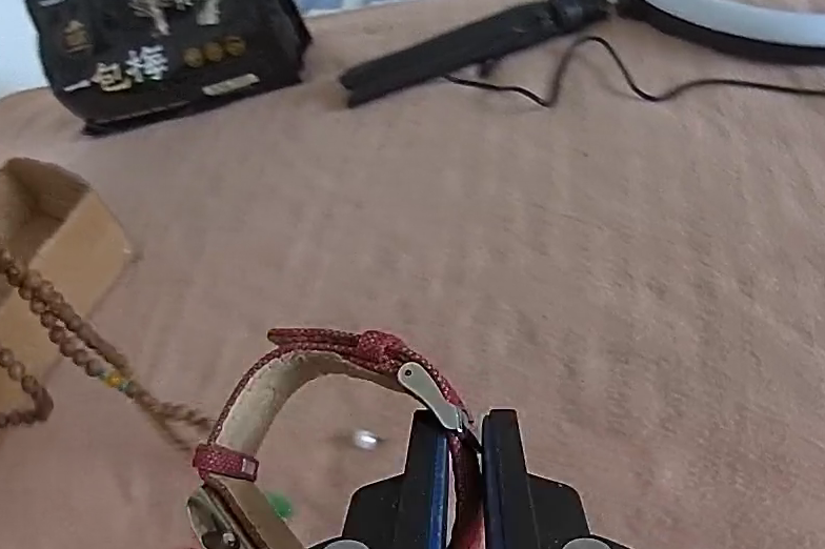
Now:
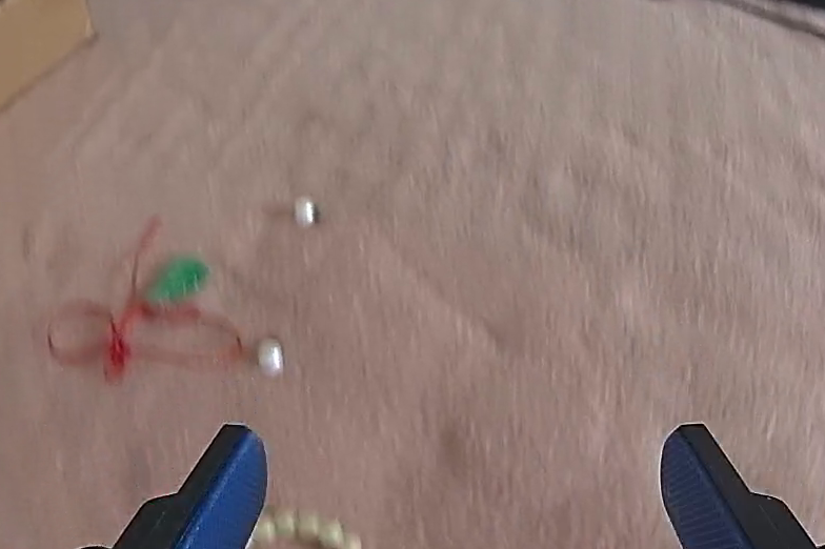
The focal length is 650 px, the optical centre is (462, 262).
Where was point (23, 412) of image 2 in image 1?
out of view
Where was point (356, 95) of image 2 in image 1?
[390, 296]
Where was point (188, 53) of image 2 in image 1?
[227, 266]
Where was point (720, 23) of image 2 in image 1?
[733, 115]
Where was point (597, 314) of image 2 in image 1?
[640, 498]
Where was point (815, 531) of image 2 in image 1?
out of view
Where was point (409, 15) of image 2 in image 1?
[427, 186]
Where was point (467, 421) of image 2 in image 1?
out of view
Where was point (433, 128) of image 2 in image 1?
[467, 324]
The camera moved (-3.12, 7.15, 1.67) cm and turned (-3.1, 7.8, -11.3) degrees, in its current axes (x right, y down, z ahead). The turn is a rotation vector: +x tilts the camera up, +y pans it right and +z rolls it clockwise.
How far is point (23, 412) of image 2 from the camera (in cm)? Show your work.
In image 1: out of view, so can't triangulate
Depth ≈ 20.4 cm
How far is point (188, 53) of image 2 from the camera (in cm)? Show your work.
In image 1: (227, 266)
Lens distortion: too large to triangulate
Depth ≈ 34.2 cm
